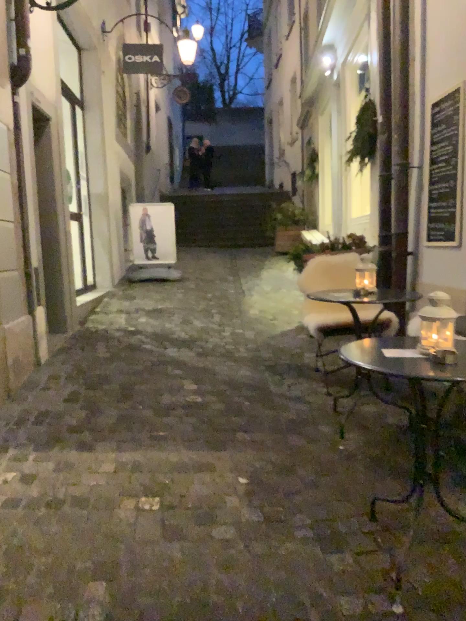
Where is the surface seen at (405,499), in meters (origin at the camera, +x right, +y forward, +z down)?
(0.72, 2.16, 0.81)

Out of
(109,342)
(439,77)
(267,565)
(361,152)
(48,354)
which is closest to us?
(267,565)

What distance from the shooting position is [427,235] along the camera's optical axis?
3.62m

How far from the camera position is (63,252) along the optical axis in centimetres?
474

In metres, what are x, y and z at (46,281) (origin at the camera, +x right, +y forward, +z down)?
(-1.64, 4.59, -0.20)

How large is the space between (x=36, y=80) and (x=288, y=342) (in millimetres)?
2999

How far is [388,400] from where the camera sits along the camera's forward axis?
3.13 metres

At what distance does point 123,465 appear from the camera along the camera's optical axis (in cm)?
247

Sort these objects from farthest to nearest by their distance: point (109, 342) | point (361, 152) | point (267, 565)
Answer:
point (361, 152)
point (109, 342)
point (267, 565)

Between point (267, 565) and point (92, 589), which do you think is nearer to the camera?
point (92, 589)

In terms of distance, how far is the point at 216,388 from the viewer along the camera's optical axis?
3492 mm

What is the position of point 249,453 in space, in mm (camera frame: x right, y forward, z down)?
(91, 2621, 757)

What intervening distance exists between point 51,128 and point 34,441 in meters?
2.97

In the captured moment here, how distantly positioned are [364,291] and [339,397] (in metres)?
0.70

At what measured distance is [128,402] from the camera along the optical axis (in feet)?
10.5

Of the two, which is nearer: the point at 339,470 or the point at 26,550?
the point at 26,550

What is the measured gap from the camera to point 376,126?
423cm

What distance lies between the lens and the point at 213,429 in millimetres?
2879

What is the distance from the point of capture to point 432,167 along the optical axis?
137 inches

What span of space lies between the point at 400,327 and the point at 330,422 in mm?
668

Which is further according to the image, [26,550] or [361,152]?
[361,152]

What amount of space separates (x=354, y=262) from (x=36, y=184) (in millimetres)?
2761

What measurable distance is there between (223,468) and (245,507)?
0.32 meters
